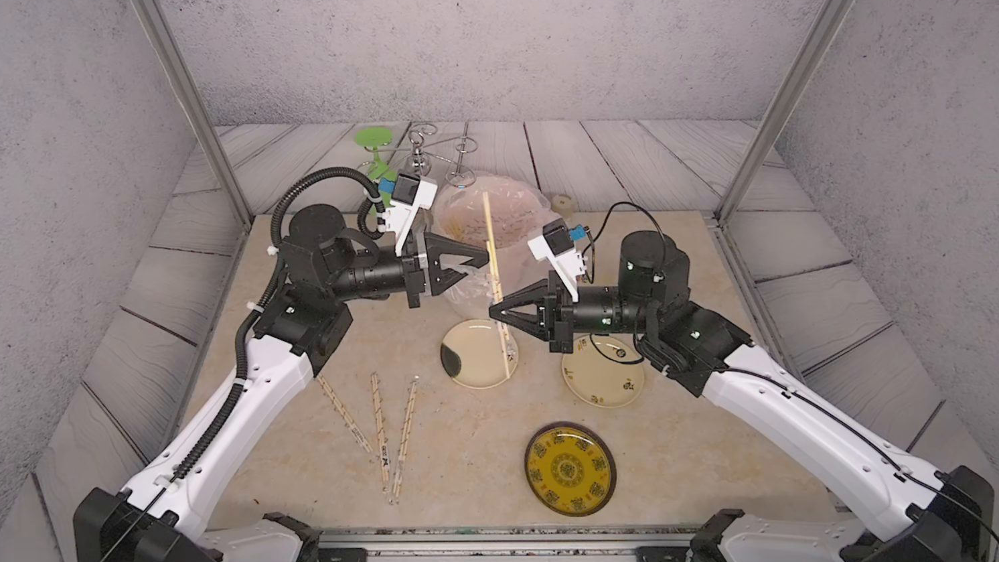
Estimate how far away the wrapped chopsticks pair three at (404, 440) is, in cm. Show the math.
Physical size ≈ 22.2 cm
Opposite edges: (392, 504), (417, 375)
Size in the image = sqrt((417 - 392)^2 + (504 - 375)^2) = 131 px
Focal length ≈ 510 px
Depth = focal length * physical size / size in the image = 510 * 22.2 / 131 = 86.4 cm
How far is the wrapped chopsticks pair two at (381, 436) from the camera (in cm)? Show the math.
Physical size ≈ 22.2 cm
Opposite edges: (374, 373), (388, 499)
Size in the image = sqrt((388 - 374)^2 + (499 - 373)^2) = 127 px
Depth = focal length * physical size / size in the image = 510 * 22.2 / 127 = 89.1 cm
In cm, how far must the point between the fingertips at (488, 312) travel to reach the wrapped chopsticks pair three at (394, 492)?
39.3
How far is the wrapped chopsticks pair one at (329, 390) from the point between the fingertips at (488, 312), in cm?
45.0
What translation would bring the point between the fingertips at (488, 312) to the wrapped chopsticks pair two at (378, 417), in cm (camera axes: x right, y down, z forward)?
-18.1, 22.1, 27.3
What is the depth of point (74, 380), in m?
0.714
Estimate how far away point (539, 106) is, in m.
1.054
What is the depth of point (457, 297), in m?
0.849
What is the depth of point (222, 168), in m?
1.135
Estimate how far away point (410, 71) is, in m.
0.998
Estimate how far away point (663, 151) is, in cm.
113.6
